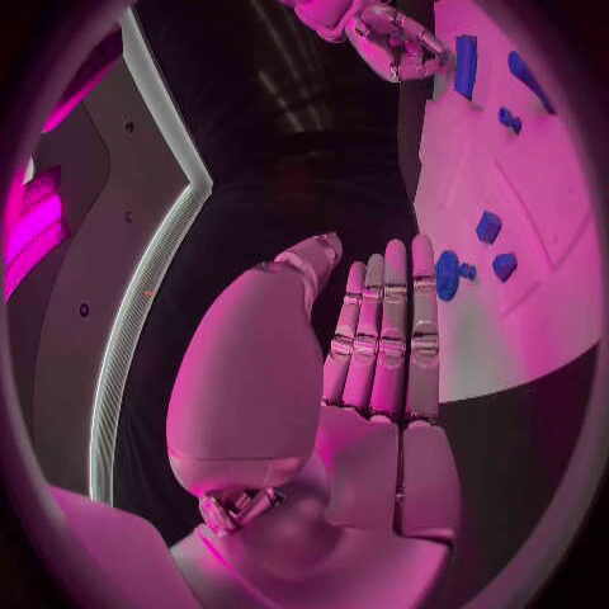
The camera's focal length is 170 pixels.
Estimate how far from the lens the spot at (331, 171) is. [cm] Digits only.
103.9
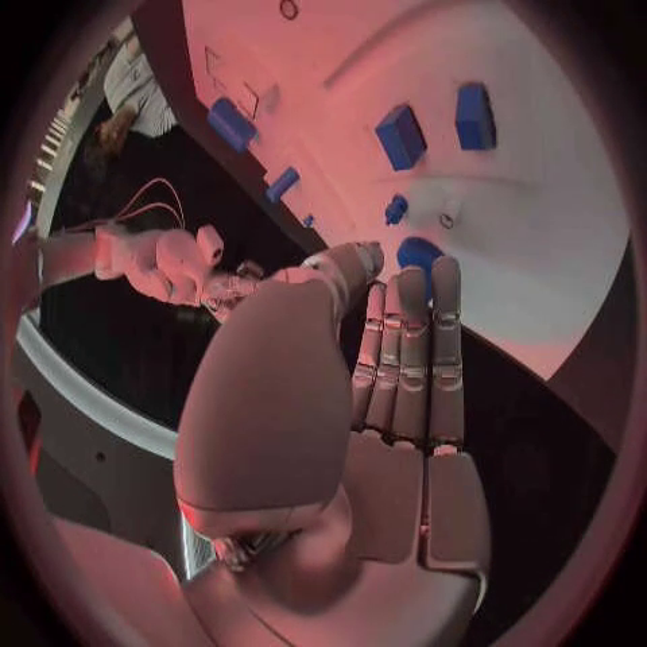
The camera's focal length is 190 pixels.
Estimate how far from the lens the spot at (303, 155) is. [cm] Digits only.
15.5
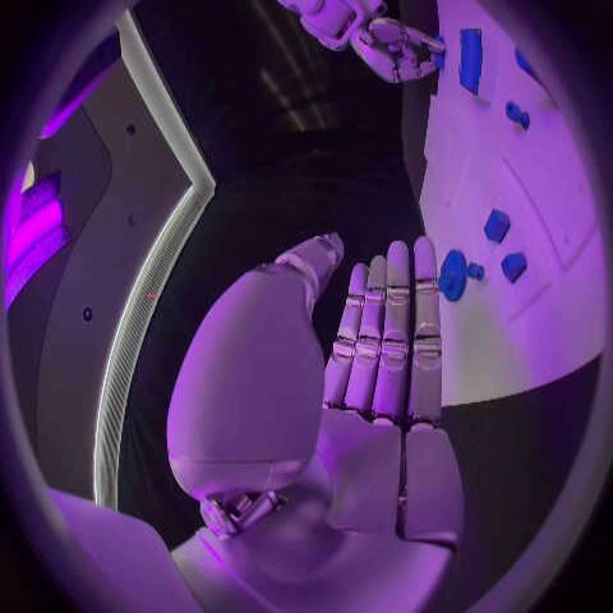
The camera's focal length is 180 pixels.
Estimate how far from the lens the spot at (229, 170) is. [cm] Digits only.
140.2
